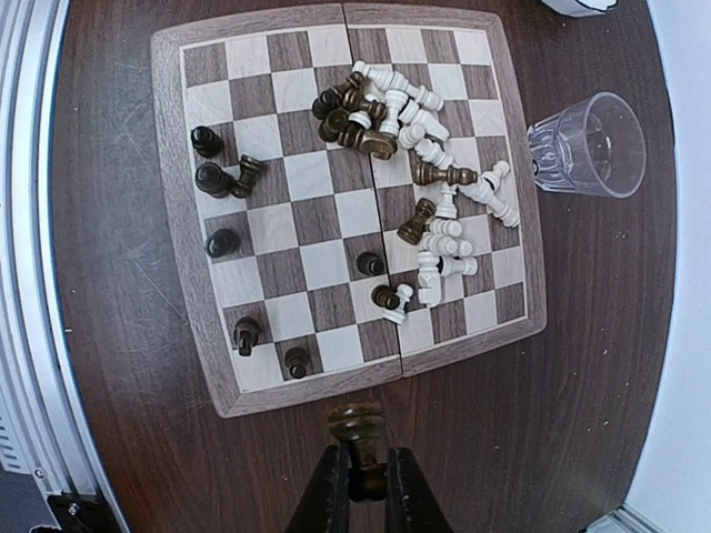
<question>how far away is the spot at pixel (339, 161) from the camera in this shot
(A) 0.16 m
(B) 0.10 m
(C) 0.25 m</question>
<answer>C</answer>
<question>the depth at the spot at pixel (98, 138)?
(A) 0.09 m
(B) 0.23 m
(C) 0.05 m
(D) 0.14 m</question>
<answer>B</answer>
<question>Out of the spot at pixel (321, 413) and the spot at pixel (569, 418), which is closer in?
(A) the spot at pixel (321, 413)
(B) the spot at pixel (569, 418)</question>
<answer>A</answer>
